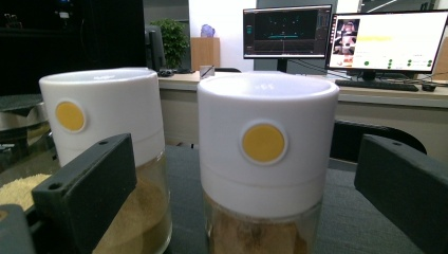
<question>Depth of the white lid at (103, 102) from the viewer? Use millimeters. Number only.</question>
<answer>106</answer>
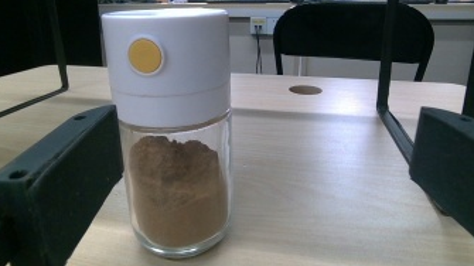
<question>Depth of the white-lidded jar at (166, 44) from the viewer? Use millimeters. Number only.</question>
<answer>125</answer>
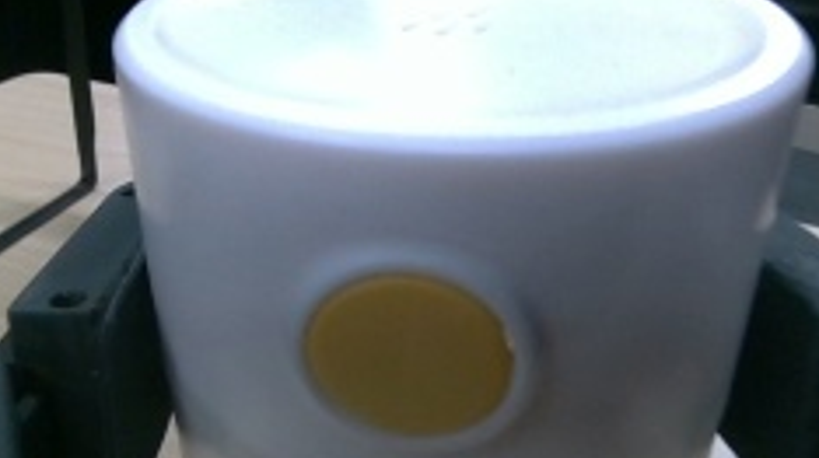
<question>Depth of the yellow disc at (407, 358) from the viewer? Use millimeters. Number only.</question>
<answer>57</answer>
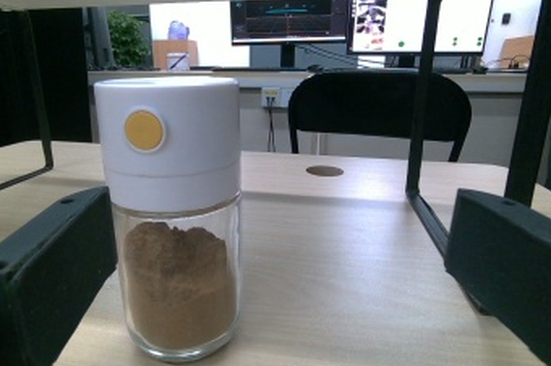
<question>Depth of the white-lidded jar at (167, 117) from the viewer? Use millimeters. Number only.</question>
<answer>125</answer>
